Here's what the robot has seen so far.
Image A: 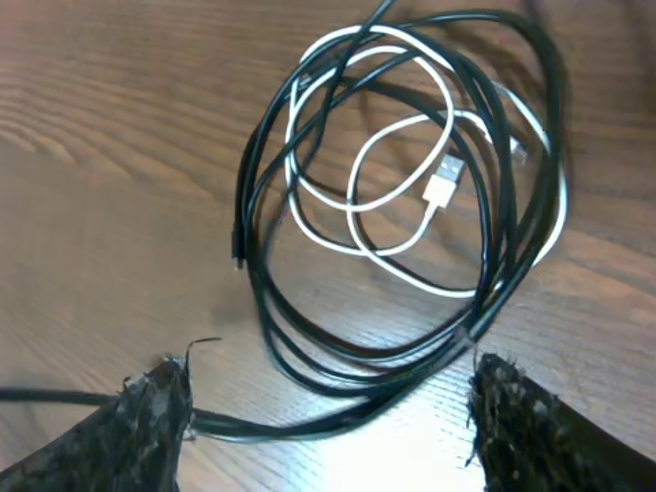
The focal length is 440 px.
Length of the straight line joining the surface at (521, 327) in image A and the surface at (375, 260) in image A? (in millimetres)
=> Just about 82 millimetres.
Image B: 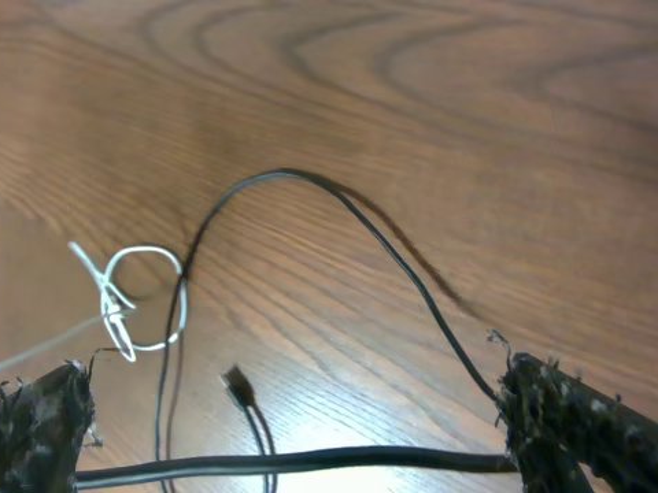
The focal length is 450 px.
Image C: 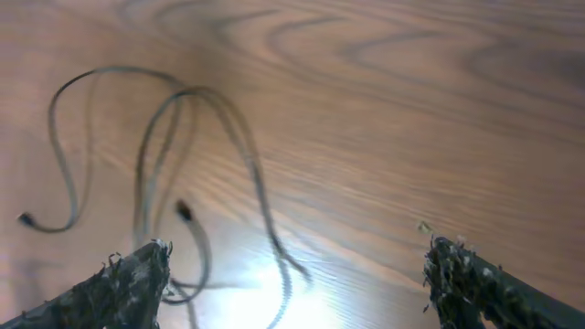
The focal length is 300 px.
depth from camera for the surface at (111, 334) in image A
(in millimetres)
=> I'd say 349 millimetres.
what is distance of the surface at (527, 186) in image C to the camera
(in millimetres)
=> About 296 millimetres.
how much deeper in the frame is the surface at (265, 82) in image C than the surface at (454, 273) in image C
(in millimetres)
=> 314 millimetres.
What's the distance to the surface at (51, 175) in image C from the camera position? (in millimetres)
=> The camera is 509 millimetres from the surface at (51, 175) in image C.
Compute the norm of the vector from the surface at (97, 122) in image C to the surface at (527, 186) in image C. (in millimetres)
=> Looks like 596 millimetres.
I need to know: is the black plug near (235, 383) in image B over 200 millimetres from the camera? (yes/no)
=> Yes
